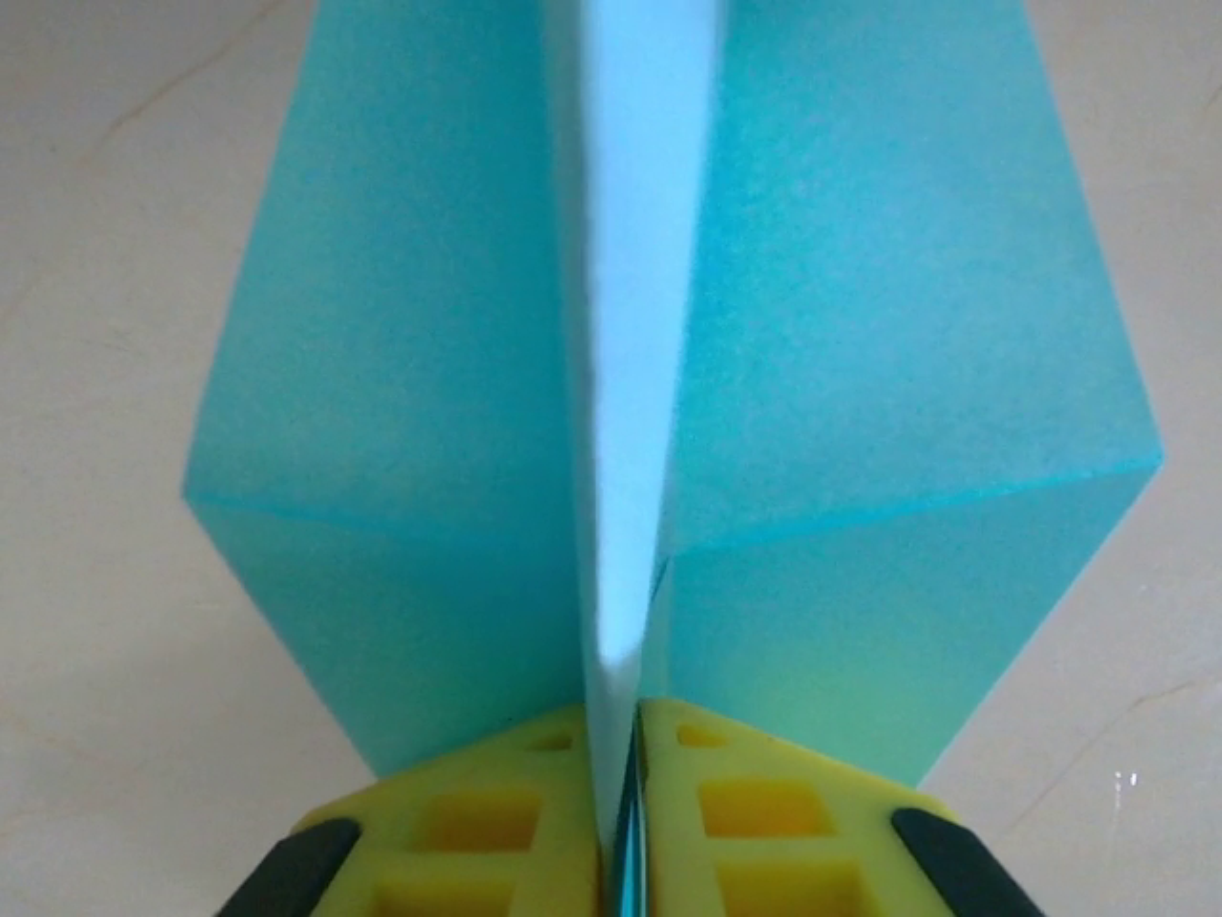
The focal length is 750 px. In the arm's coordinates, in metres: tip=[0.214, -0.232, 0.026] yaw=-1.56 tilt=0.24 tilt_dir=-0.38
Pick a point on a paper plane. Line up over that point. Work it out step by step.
Paper plane: pixel (858, 383)
Going straight down, the gripper lands at: (616, 686)
Error right in the picture: about 0.029 m
Error up in the picture: about 0.043 m
Picture right, in the arm's axes = (cos(yaw), sin(yaw)) = (cos(-1.56), sin(-1.56)) = (0.011, -1.000)
Picture up, in the arm's axes = (-sin(yaw), cos(yaw)) = (1.000, 0.011)
Move = error right * picture right + error up * picture up = 0.029 * (0.011, -1.000) + 0.043 * (1.000, 0.011) = (0.043, -0.029) m
Target = tip + move = (0.214, -0.232) + (0.043, -0.029) = (0.257, -0.261) m
Length of the move = sqrt(0.043^2 + (-0.029)^2) = 0.052 m
Lined up before moving (within 0.02 m)? 0.052 >= 0.02, so no
